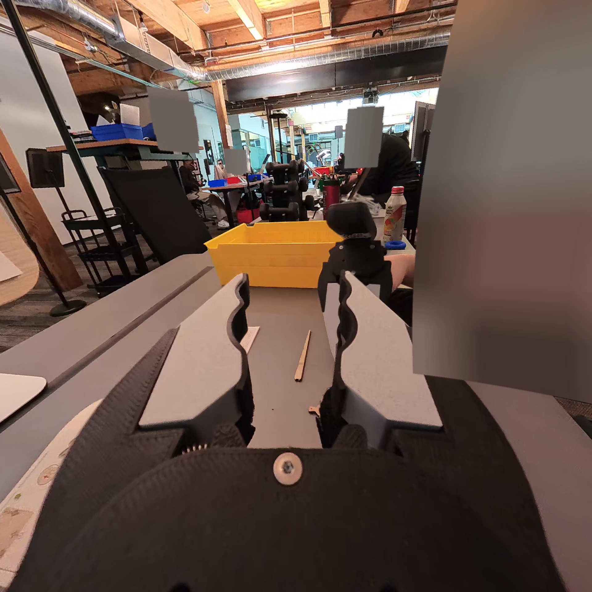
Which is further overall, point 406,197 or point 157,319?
point 406,197

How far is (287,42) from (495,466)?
6755 millimetres

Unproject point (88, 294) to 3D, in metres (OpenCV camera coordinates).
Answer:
(-1.957, -0.010, 2.344)

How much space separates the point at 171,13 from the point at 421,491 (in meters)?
6.363

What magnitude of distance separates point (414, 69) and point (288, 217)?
19.459ft

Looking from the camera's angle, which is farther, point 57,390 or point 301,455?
point 57,390

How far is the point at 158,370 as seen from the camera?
76mm

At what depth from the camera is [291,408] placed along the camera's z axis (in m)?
0.269

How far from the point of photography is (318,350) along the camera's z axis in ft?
1.152

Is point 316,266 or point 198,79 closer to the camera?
point 316,266

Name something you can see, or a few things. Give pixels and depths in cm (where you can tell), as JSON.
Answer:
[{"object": "yellow bin", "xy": [272, 253], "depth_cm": 50.0}, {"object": "paper sheet", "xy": [249, 338]}]

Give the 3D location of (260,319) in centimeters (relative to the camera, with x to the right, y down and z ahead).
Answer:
(-6.3, 4.2, 43.4)

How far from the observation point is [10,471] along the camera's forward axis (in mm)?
229

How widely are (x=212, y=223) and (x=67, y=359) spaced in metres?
4.985

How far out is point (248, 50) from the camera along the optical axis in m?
4.959

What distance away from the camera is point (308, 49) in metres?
4.617

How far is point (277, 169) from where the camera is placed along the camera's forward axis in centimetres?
111.9

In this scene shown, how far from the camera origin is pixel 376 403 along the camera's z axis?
66 millimetres
